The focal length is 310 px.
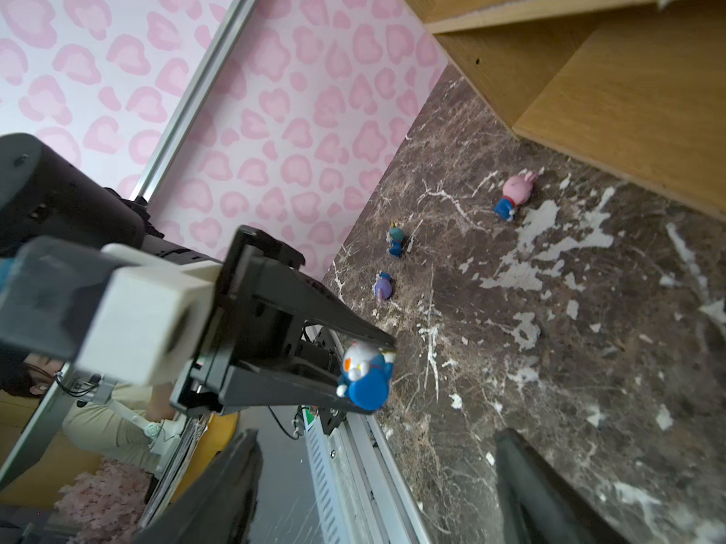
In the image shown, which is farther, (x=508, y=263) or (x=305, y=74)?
(x=305, y=74)

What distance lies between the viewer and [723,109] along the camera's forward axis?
191mm

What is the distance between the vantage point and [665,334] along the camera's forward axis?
7.17 inches

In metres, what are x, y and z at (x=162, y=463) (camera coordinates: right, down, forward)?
(-0.760, 0.682, 1.192)

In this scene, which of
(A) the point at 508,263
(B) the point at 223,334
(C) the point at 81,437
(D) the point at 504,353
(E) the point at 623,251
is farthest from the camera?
(C) the point at 81,437

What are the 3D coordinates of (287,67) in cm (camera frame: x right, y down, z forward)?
(-15.7, -40.1, 64.9)

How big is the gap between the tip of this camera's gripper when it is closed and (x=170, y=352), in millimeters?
75

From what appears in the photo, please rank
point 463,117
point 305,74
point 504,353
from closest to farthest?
point 504,353
point 463,117
point 305,74

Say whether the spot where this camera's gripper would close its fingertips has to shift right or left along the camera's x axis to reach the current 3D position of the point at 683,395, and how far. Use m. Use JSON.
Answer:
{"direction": "right", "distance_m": 0.178}

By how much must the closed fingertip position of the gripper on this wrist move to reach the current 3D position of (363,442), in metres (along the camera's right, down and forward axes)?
(-0.004, 0.143, 0.276)

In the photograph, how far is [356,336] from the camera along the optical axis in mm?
165

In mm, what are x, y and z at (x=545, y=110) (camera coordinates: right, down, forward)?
(203, -167, 331)

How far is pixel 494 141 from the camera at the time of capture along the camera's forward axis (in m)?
0.421

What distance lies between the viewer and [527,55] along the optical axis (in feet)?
1.073

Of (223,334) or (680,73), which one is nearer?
(223,334)

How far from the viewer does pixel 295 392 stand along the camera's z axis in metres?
0.159

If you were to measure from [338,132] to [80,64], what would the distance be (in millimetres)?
467

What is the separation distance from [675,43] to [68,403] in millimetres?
1288

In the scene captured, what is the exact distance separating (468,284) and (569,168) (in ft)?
0.482

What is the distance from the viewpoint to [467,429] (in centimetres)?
26.5

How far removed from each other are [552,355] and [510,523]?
18.5 centimetres

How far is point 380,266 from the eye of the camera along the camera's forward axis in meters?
0.533

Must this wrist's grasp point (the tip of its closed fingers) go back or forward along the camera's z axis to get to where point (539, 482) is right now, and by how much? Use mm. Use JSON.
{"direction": "back", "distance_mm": 25}

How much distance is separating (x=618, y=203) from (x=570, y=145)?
0.238ft

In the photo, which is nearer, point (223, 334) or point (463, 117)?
point (223, 334)

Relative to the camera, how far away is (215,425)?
72.1 cm

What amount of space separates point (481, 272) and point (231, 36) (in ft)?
1.996
